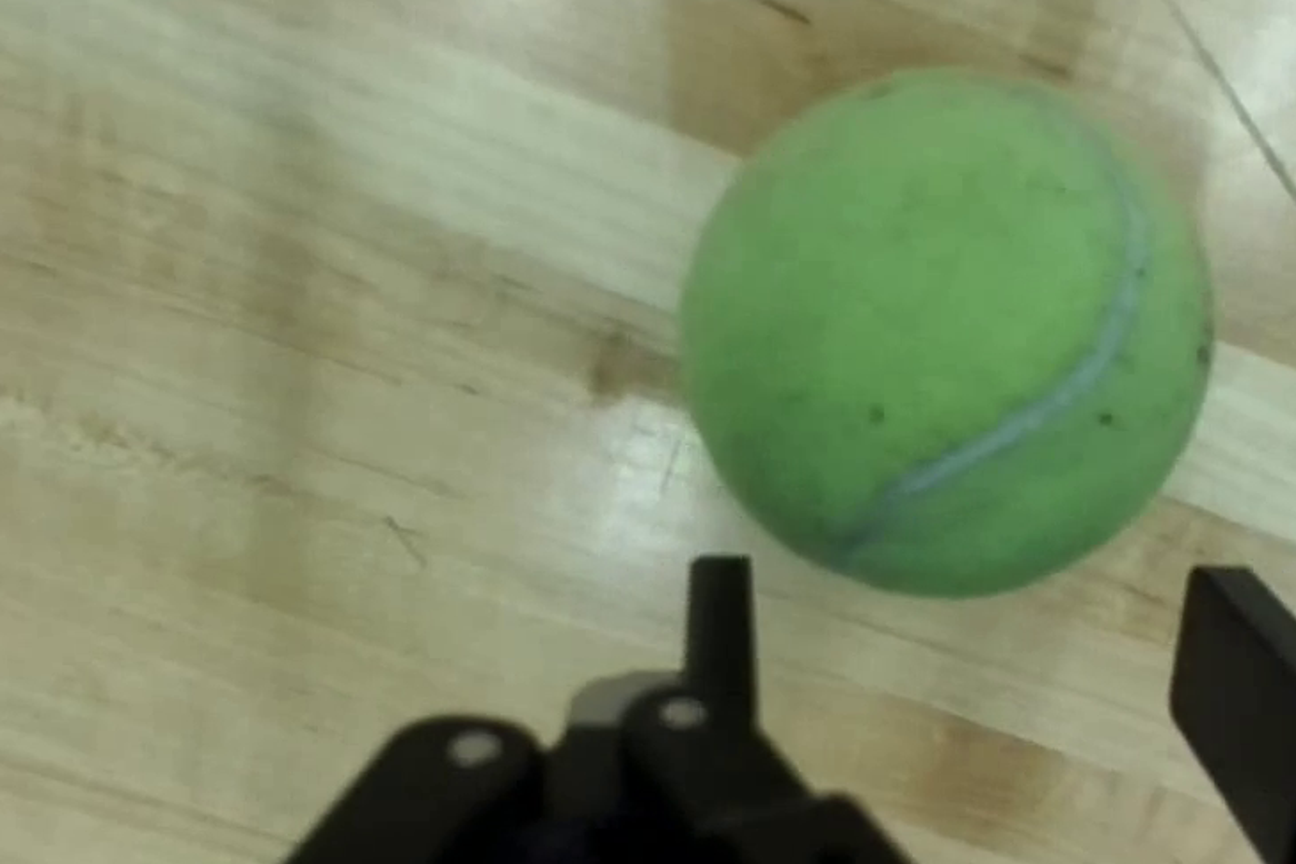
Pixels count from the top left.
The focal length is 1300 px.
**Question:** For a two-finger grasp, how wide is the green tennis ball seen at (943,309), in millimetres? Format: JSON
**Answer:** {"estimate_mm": 61}

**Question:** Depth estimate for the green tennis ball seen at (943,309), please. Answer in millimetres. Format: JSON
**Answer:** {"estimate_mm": 137}

